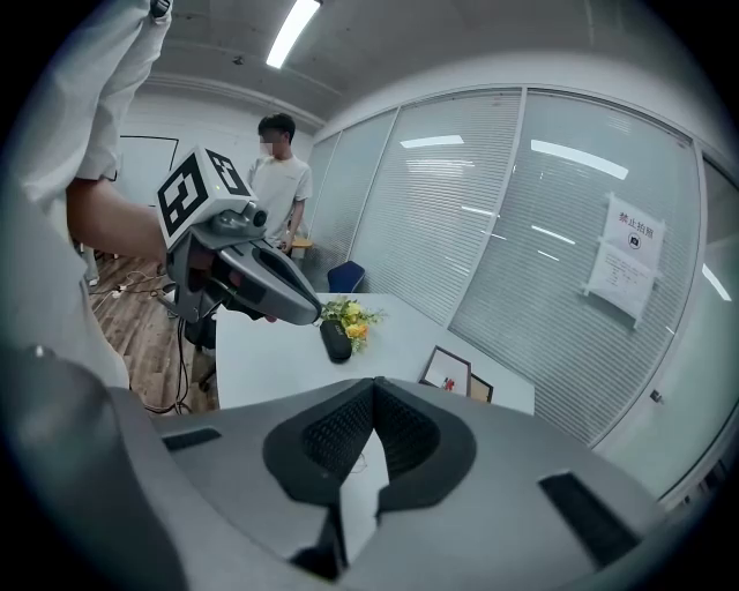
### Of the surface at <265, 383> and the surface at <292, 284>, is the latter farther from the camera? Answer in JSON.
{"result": false}

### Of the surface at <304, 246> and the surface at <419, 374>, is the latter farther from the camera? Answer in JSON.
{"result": false}

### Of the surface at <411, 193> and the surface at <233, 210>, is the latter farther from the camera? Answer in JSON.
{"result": false}

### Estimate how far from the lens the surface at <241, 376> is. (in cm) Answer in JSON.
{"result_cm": 30.9}

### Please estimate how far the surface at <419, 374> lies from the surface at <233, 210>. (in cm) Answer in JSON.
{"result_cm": 58.0}

